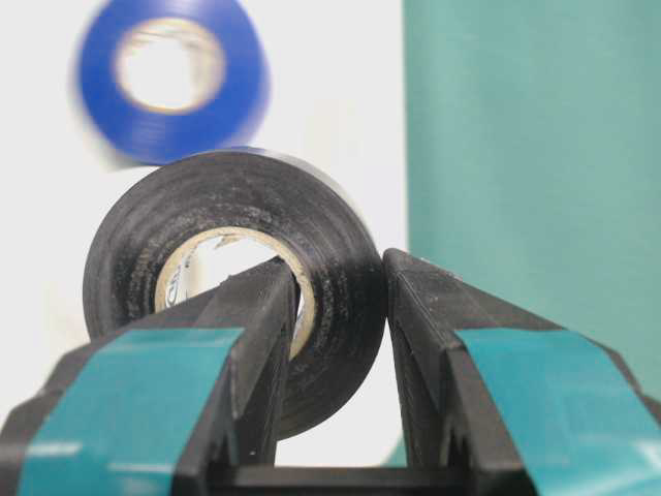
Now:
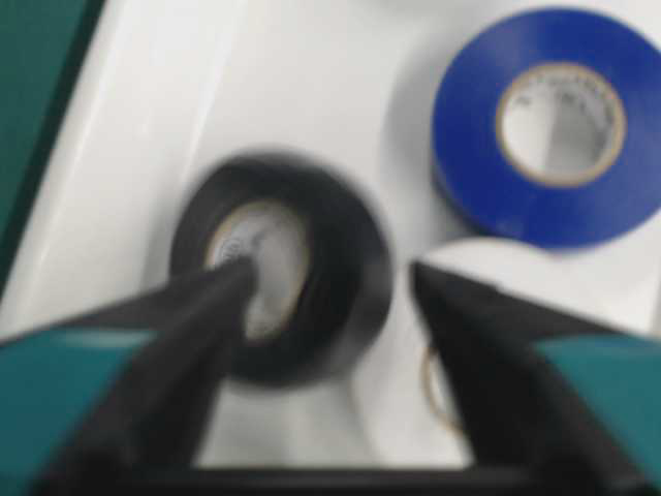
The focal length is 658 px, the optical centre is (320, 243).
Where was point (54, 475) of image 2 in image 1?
on the gripper
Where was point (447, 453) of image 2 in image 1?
hidden
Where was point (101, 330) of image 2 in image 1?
on the gripper
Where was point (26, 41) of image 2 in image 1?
out of view
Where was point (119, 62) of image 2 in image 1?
out of view
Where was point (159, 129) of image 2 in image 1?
out of view
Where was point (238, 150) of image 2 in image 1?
out of view
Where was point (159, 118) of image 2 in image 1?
out of view
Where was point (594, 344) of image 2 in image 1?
on the gripper
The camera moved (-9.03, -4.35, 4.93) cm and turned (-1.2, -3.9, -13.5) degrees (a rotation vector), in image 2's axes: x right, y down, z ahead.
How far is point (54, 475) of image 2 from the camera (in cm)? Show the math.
In image 1: it moves with the camera, so can't triangulate
Estimated depth ≈ 9.2 cm
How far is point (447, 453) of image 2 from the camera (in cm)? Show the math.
In image 1: hidden, so can't triangulate
Estimated depth ≈ 18.1 cm
